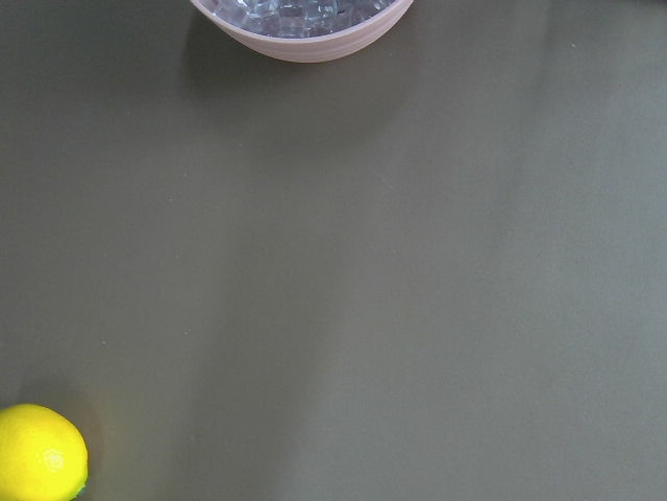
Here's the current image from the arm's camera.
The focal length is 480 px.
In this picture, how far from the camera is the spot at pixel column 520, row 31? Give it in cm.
It's about 40.0 centimeters away.
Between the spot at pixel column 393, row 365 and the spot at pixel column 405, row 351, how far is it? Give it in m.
Around 0.015 meters.
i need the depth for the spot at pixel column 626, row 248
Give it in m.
Depth: 0.375 meters.
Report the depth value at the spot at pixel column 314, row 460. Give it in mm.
Somewhere near 380 millimeters.
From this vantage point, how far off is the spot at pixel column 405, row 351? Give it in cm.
The spot at pixel column 405, row 351 sits about 38.2 centimeters away.
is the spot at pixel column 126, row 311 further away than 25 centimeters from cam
Yes
